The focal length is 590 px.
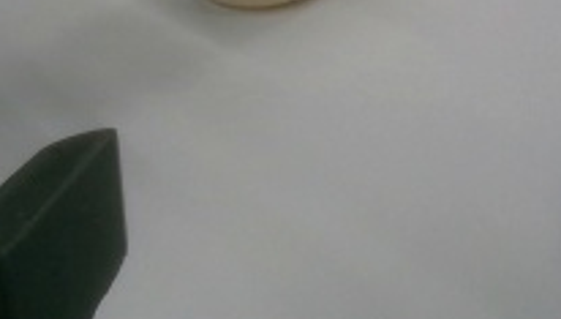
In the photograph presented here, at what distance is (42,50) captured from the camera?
35.1cm

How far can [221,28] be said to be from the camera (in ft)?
1.156

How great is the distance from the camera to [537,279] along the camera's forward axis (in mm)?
211

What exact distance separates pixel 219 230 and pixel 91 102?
4.63 inches

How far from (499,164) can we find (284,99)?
0.354ft

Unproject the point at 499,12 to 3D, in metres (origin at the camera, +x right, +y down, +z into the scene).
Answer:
(0.129, -0.087, 0.341)

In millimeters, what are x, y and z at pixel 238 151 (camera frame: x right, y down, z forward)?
(-19, -4, 274)

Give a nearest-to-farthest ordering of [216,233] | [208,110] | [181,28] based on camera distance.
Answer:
[216,233], [208,110], [181,28]

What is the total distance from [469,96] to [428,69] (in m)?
0.029

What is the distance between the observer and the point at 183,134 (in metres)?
0.285

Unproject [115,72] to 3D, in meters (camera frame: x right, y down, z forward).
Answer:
(-0.092, -0.049, 0.328)

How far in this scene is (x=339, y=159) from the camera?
0.265 m

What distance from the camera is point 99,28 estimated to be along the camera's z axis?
1.191 ft

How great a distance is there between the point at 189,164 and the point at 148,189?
0.071ft

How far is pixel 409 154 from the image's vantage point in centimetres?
26.3

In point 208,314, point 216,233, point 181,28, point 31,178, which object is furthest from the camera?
point 181,28

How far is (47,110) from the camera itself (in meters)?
0.308

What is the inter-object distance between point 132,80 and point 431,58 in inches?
6.41

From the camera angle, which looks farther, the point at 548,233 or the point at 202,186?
the point at 202,186

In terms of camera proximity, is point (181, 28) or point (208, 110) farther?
point (181, 28)

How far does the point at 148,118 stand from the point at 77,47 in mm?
89

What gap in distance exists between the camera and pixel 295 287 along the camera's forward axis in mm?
219

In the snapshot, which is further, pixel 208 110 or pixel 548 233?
pixel 208 110
